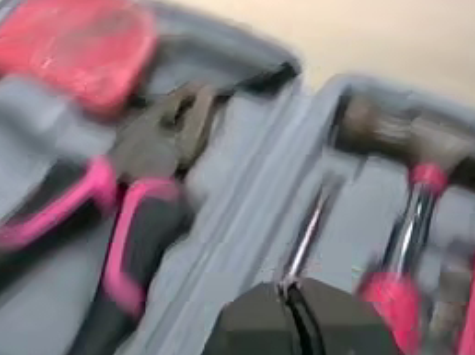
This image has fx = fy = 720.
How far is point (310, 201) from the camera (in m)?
0.231
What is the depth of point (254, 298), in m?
0.087
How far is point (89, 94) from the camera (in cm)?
24.8
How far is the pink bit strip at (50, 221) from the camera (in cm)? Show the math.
Real span: about 3.8 cm
Opposite edges: (12, 249), (114, 176)
Apparent span = sqrt((114 - 12)^2 + (249 - 176)^2) = 125 px
Distance from the camera = focal length * real span / apparent span = 720 * 3.8 / 125 = 21.9 cm
